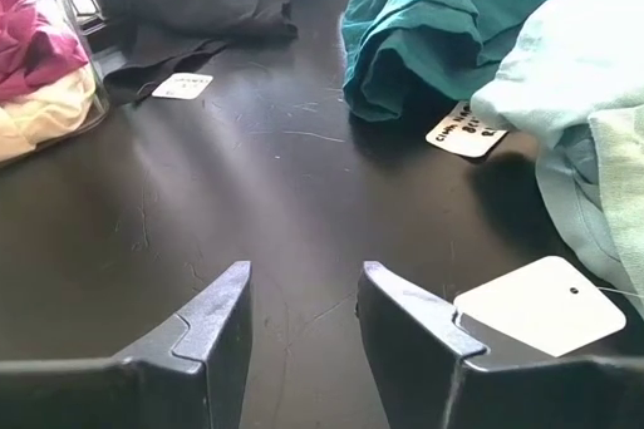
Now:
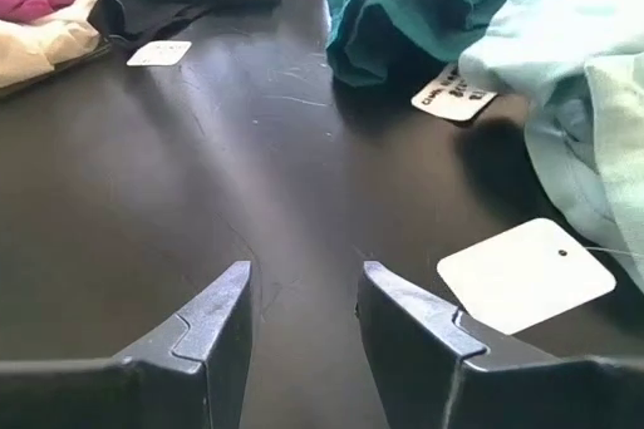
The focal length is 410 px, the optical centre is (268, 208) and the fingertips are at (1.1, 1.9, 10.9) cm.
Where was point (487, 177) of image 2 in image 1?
[501, 212]
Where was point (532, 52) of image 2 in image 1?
[540, 98]
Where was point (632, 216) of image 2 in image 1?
[637, 260]
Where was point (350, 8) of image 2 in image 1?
[366, 50]
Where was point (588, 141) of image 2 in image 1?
[595, 183]
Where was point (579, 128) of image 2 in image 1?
[589, 167]
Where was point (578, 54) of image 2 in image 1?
[583, 103]
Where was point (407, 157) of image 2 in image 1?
[422, 191]
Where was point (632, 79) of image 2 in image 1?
[633, 130]
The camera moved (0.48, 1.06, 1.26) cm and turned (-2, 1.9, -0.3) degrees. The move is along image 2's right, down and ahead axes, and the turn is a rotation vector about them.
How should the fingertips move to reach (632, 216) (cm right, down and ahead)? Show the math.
Same point in image 1: (637, 260)
Lens distortion: small
Without the rotation = (637, 260) rotated by (2, -1.9, 0.3) degrees = (612, 246)
Disparity in y = 246 - 216 = 30 px
Pixels from centre = 246 - 208 = 38 px
Depth = (focal length * move down - pixels from centre * move ahead) / disparity = (410 * 1.06 - 38 * 1.26) / 30 = (434.6 - 47.88) / 30 = 386.72 / 30 = 12.9 cm
Right of the camera ~ 11.6 cm
Down from the camera ~ 0.3 cm
From the fingertips = (right, down, depth) - fingertips = (11.6, 0.3, 12.9) - (1.1, 1.9, 10.9) = (10.5, -1.6, 2.0) cm
Between the fingers? no
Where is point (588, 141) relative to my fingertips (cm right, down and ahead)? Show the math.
Same point in image 1: (595, 183)
Lens distortion: small
Without the rotation = (595, 183) rotated by (2, -1.9, 0.3) degrees = (574, 171)
Disparity in y = 171 - 141 = 30 px
Pixels from centre = 171 - 208 = -37 px
Depth = (focal length * move down - pixels from centre * move ahead) / disparity = (410 * 1.06 - (-37) * 1.26) / 30 = (434.6 - (-46.62)) / 30 = 481.22 / 30 = 16.0 cm
Right of the camera = (x - centre x) * depth / focal length = (588 - 268) * 16.0 / 410 = 12.5 cm
Down from the camera = (y - centre y) * depth / focal length = (141 - 208) * 16.0 / 410 = -2.6 cm
From the fingertips = (right, down, depth) - fingertips = (12.5, -2.6, 16.0) - (1.1, 1.9, 10.9) = (11.4, -4.5, 5.1) cm
Between the fingers? no
